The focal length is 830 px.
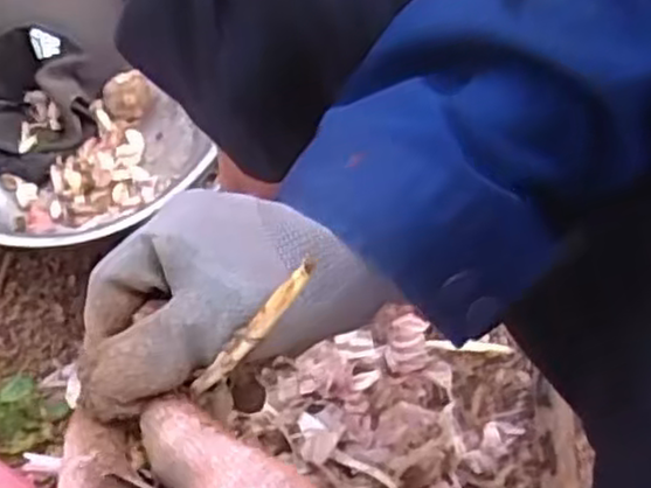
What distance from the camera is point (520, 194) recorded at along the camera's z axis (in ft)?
1.22

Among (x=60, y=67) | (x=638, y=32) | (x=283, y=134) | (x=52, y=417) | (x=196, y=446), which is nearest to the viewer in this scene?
(x=196, y=446)

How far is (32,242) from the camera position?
2.478 feet

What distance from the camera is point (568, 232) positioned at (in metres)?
0.40

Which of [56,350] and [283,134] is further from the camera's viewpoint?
[56,350]

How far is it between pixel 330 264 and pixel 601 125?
142 mm

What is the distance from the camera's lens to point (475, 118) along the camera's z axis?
36.6 centimetres

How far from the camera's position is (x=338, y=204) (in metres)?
0.35

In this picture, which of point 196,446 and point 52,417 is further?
point 52,417

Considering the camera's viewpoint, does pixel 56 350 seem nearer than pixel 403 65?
No

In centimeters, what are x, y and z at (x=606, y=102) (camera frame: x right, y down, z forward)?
(12.4, -6.3, 37.2)

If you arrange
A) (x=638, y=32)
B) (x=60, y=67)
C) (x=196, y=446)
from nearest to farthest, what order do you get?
(x=196, y=446) < (x=638, y=32) < (x=60, y=67)

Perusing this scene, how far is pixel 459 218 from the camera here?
0.35m

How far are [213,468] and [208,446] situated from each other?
0.01 metres

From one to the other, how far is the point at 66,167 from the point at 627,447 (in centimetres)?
63.2

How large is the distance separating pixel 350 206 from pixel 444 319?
0.07 m

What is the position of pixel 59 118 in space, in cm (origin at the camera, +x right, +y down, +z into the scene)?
(-29.3, -13.8, 89.6)

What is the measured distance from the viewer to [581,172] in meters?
0.38

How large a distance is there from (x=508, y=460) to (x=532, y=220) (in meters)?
0.48

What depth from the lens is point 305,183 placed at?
14.54 inches

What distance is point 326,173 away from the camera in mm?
366

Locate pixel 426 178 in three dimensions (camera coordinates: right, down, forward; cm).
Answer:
(4.1, -2.7, 34.1)

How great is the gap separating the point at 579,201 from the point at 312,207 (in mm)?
129
